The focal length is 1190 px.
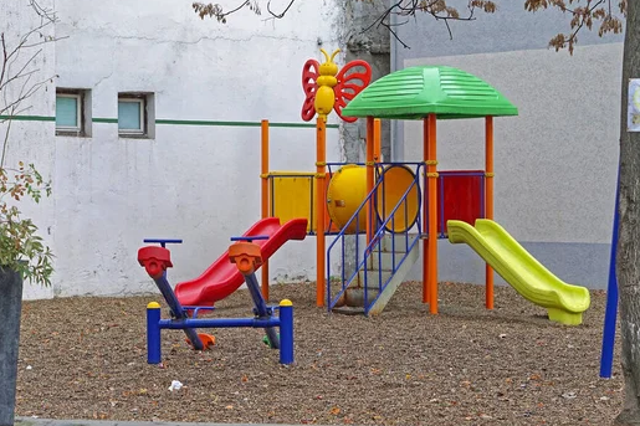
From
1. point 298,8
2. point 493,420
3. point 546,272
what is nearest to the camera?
point 493,420

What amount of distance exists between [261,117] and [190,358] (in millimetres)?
6325

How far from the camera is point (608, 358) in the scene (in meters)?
8.18

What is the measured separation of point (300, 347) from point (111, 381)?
1.96 metres

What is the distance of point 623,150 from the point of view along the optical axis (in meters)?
6.80

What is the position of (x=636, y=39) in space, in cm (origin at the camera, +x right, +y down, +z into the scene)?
(177, -97, 668)

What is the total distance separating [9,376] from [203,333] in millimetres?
4094

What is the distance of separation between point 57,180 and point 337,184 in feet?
10.4

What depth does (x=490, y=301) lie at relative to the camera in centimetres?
1310

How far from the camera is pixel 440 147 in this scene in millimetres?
15783

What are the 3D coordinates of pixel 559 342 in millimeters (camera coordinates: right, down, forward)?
(2046, 1102, 10209)

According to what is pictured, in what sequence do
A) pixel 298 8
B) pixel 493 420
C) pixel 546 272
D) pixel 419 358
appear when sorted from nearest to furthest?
pixel 493 420 < pixel 419 358 < pixel 546 272 < pixel 298 8

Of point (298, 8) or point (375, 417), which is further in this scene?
point (298, 8)

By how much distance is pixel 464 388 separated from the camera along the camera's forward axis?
810 cm

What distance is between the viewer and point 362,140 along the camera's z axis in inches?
632

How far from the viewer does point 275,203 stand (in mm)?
14024

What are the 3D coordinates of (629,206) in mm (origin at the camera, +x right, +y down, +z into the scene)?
(1747, -35, 6754)

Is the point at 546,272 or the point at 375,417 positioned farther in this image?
the point at 546,272

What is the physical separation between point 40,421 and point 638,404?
3.39 m

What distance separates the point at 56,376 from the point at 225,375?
123cm

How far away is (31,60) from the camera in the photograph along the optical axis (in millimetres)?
13224

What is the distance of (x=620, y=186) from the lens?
269 inches

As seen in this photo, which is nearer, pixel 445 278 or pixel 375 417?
pixel 375 417
